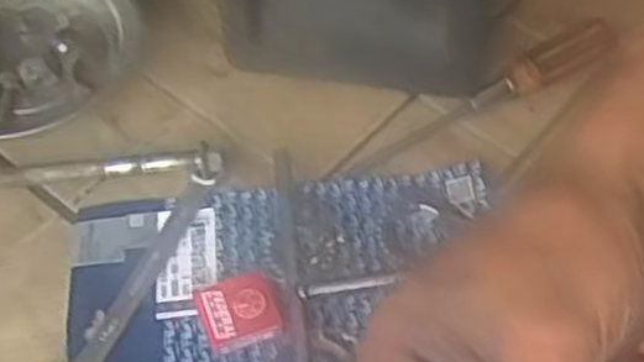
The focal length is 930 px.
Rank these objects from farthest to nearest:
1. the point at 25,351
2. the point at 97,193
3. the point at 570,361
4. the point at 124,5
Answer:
the point at 124,5 > the point at 97,193 > the point at 25,351 > the point at 570,361

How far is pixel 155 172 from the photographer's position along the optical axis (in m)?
0.558

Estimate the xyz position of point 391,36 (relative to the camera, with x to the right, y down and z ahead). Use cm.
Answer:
(4.3, -9.1, 57.8)

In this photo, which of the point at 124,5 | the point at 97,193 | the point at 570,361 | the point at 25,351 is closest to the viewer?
the point at 570,361

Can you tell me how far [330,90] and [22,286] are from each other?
8.69 inches

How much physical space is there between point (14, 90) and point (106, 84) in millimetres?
54

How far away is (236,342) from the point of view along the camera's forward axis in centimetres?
49.6

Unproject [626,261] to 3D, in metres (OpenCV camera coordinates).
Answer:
(0.087, 0.023, 0.261)

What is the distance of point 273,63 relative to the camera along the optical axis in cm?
60.9

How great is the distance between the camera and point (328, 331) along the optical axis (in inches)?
19.86

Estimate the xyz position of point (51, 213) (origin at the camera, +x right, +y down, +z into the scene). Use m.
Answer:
(-0.155, 0.018, 0.557)

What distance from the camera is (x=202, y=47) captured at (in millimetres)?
636

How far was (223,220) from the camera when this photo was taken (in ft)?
1.807

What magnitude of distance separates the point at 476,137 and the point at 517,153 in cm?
2.7

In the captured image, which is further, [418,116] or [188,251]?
[418,116]

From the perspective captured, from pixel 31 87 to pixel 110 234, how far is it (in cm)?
11.3

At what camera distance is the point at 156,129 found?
597 mm

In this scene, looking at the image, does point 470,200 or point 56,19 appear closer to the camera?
point 470,200

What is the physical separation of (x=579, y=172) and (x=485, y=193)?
27.4 centimetres

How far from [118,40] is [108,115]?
0.185 feet

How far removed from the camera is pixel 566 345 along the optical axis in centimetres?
24.7

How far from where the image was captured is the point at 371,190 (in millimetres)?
562

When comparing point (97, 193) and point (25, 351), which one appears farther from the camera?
point (97, 193)
